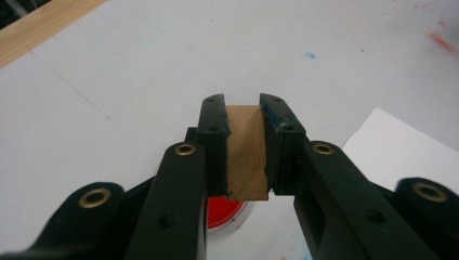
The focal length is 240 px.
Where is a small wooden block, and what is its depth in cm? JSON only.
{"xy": [246, 148], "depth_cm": 9.5}
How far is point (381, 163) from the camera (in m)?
0.206
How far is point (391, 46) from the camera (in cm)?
26.6
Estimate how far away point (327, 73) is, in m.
0.252
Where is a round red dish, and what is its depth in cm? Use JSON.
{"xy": [223, 209], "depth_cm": 18.1}
